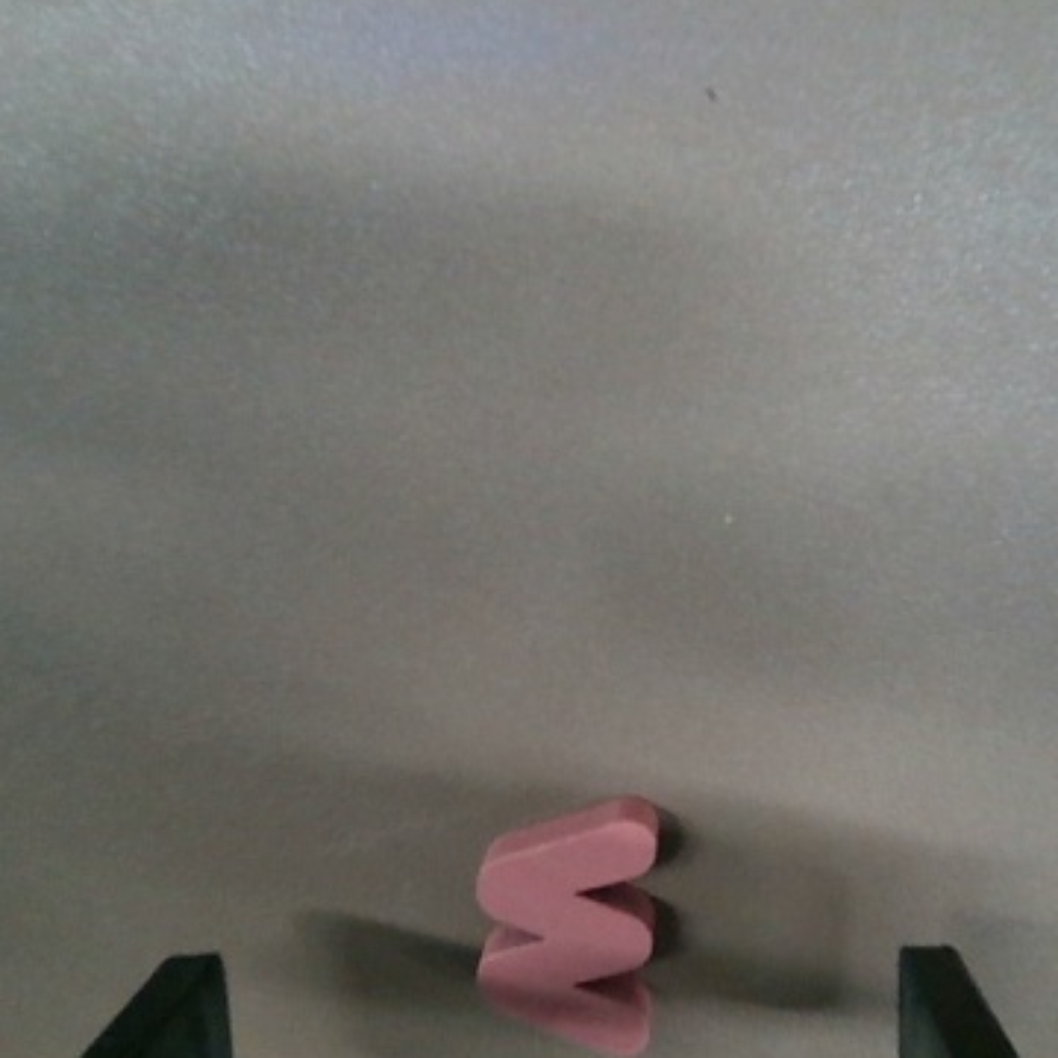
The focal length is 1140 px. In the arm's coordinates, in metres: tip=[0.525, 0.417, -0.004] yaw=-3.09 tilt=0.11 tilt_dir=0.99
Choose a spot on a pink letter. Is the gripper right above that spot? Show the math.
Pink letter: at (571, 924)
Spot straight below the gripper: (566, 965)
Gap right in the image ≈ 0.003 m
Gap up in the image ≈ 0.012 m
Image right, in the arm's axes = (cos(yaw), sin(yaw)) = (cos(-3.09), sin(-3.09)) = (-0.999, -0.052)
Image up, in the arm's axes = (-sin(yaw), cos(yaw)) = (0.052, -0.999)
Move = gap right · image right + gap up · image up = 0.003 · (-0.999, -0.052) + 0.012 · (0.052, -0.999) = (-0.002, -0.012) m
Target = tip + move = (0.525, 0.417) + (-0.002, -0.012) = (0.523, 0.405) m
Distance to move = √((-0.002)² + (-0.012)²) = 0.012 m
Lined up (within 0.02 m)? 0.012 < 0.02, so yes
